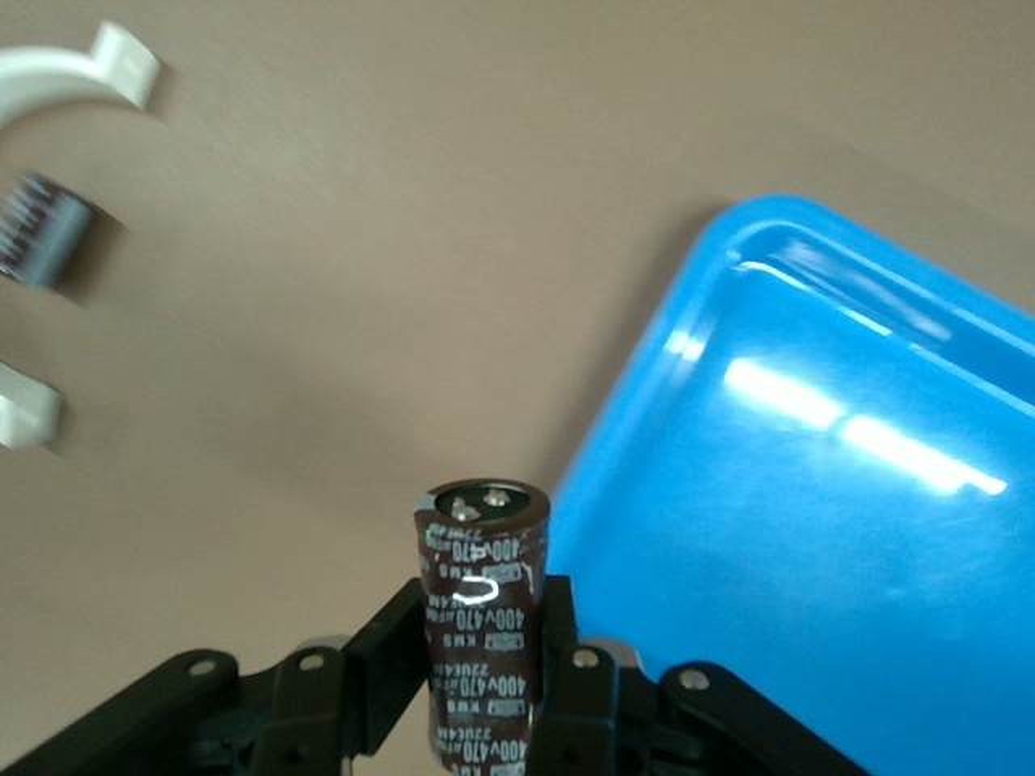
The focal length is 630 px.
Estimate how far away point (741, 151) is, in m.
0.29
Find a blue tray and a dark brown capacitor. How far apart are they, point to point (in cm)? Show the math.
Blue tray: pixel (841, 534), depth ≈ 29.5 cm
Dark brown capacitor: pixel (482, 568), depth ≈ 12.6 cm
Gap across the image ≈ 16.2 cm
Depth gap = 29.5 - 12.6 = 16.9 cm
Straight-line distance = √(gap across the image² + depth gap²) = √(16.2² + 16.9²) = 23.4 cm
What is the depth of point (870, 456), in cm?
29.3
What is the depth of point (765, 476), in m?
0.29
